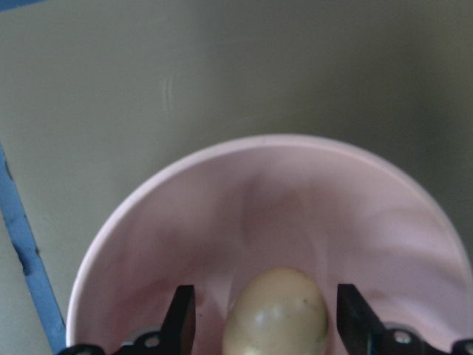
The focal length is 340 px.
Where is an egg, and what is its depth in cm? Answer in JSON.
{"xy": [278, 314], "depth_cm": 13.0}
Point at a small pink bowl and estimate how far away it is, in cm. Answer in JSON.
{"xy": [247, 206], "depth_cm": 14.7}
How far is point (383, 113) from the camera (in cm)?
15.9
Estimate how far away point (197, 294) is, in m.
0.15
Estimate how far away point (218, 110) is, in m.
0.15
